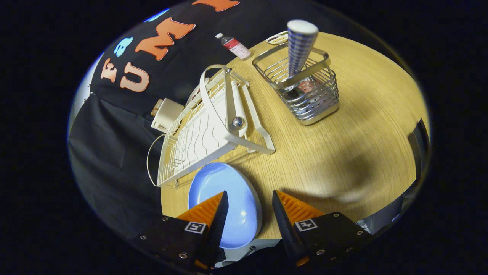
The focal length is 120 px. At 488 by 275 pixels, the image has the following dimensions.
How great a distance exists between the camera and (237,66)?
410mm

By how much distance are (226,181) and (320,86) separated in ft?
0.758

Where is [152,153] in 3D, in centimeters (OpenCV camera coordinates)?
(-80.1, 10.5, 82.8)

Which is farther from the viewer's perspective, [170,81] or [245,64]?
[170,81]

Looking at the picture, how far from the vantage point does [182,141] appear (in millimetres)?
447

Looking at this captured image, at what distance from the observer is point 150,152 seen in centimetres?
82.0

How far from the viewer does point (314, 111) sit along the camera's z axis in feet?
0.458

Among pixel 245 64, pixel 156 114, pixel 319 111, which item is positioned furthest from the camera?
pixel 156 114

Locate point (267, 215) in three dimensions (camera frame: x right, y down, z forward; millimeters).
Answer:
(30, 130, 161)

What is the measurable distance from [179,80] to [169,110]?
10.47 inches

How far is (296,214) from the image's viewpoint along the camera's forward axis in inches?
3.34

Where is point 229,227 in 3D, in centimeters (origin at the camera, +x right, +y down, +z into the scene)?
(-3.4, 18.3, 18.2)

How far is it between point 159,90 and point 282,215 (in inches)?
38.38

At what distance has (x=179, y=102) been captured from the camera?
0.773 meters

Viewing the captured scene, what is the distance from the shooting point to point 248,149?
231 millimetres

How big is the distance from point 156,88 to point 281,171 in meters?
0.945

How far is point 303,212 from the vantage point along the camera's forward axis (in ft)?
0.280

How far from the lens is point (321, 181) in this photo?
5.26 inches

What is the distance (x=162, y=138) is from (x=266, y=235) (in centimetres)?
112.8

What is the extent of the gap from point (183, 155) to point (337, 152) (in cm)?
44.4

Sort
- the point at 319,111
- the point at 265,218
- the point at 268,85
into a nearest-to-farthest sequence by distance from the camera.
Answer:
the point at 319,111 → the point at 265,218 → the point at 268,85

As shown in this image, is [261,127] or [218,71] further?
[218,71]

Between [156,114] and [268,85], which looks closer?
[268,85]
